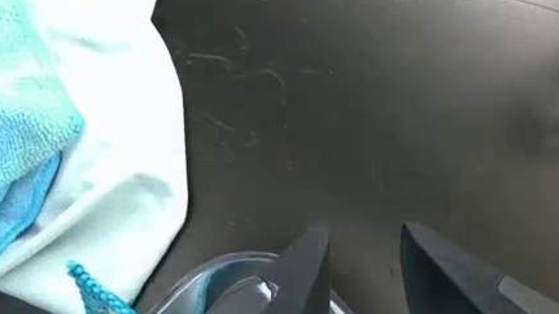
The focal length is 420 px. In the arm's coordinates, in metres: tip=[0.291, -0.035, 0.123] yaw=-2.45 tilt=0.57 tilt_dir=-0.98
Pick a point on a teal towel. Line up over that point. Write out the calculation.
Teal towel: pixel (3, 118)
Spot straight below the gripper: (339, 256)
Gap right in the image ≈ -0.150 m
Gap up in the image ≈ 0.055 m
Image right, in the arm's axes = (cos(yaw), sin(yaw)) = (cos(-2.45), sin(-2.45)) = (-0.770, -0.638)
Image up, in the arm's axes = (-sin(yaw), cos(yaw)) = (0.638, -0.770)
Move = gap right × image right + gap up × image up = -0.150 × (-0.770, -0.638) + 0.055 × (0.638, -0.770) = (0.151, 0.053) m
Goal = tip + move = (0.291, -0.035) + (0.151, 0.053) = (0.442, 0.018) m
Distance to move = √(0.151² + 0.053²) = 0.160 m
Lined up before moving (within 0.02 m)? 0.160 ≥ 0.02, so no
